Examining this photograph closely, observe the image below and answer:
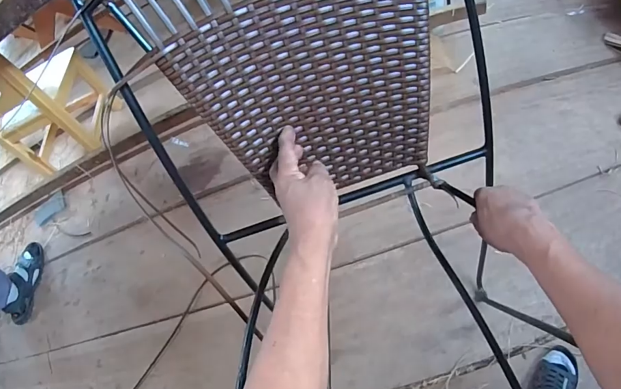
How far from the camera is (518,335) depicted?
807mm

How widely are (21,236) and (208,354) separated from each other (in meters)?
0.926

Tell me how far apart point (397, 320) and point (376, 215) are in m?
0.280

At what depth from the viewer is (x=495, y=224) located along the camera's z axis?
413mm

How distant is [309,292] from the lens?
37.7 centimetres

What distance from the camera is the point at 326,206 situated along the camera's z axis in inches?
16.36

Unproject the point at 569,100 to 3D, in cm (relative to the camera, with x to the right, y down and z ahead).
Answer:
(73.0, -28.1, 100.0)

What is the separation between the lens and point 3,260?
1.252 meters

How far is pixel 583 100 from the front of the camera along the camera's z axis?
3.289 ft

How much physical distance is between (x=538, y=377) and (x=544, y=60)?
881 millimetres

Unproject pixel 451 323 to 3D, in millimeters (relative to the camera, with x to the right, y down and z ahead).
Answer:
(318, 278, 864)

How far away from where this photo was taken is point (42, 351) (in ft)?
3.429

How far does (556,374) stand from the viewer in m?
0.706

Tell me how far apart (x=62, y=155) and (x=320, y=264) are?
140.5cm

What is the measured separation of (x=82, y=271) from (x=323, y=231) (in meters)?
1.022

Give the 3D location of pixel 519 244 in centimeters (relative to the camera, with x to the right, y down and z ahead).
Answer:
(20.7, 4.4, 37.6)

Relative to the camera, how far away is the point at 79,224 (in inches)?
48.24
